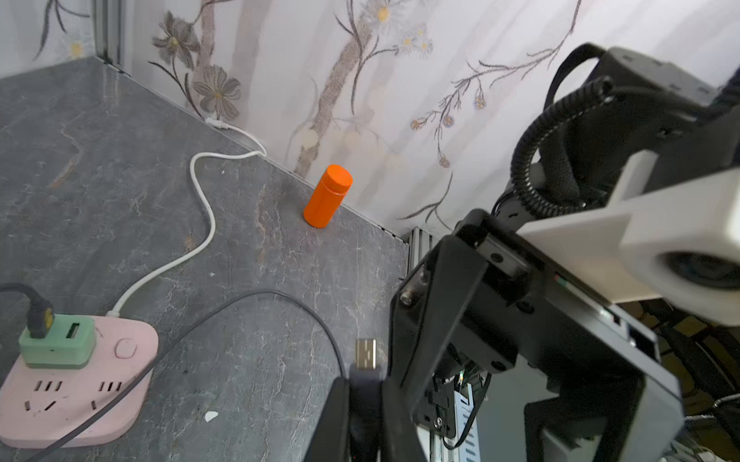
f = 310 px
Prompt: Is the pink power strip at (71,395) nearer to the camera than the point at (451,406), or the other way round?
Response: the pink power strip at (71,395)

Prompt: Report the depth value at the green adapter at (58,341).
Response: 0.239 m

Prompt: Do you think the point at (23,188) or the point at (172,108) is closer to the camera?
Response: the point at (23,188)

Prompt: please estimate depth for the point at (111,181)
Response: 0.425 m

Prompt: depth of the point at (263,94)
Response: 0.631 m

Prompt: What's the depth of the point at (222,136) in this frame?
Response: 0.609 m

